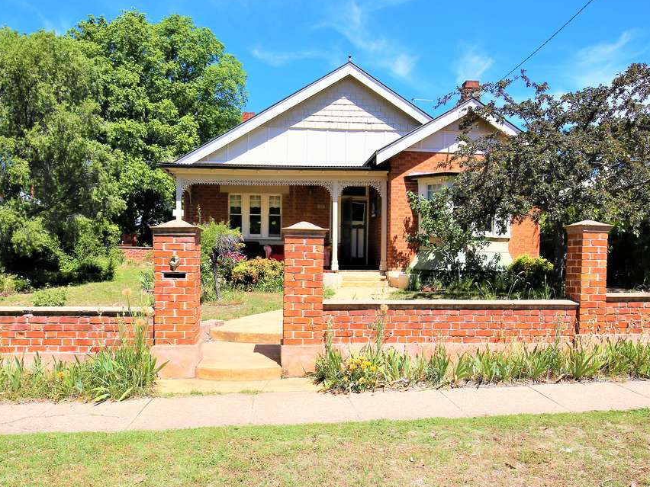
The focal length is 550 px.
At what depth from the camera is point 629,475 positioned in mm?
3960

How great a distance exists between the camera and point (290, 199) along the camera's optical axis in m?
19.7

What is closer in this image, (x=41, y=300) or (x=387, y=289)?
(x=41, y=300)

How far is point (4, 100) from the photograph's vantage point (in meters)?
14.8

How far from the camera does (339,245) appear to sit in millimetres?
20444

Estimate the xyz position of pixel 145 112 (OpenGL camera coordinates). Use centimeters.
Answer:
(-917, 664, -2873)

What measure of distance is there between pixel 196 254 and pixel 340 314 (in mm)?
2001

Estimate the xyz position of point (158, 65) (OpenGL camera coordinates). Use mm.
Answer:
(-8569, 9074, -29088)

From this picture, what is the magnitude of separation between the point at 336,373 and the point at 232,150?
1306 cm

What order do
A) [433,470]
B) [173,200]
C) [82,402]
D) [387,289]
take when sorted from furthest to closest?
[173,200], [387,289], [82,402], [433,470]

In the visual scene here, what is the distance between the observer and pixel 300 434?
4.91 meters

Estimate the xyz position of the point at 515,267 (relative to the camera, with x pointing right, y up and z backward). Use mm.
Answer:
(5350, -685, -15537)

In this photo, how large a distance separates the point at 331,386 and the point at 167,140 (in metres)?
24.6

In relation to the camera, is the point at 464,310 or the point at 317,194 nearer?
the point at 464,310

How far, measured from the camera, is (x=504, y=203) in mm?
10458

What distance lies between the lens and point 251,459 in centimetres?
430

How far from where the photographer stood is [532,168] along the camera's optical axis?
10.3 m

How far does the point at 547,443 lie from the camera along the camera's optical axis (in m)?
4.64

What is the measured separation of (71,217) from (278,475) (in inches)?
532

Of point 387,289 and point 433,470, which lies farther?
point 387,289

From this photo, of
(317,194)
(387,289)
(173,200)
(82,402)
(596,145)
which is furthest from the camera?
(173,200)

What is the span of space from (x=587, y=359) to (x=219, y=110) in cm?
2733

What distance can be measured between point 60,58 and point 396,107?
32.9 feet
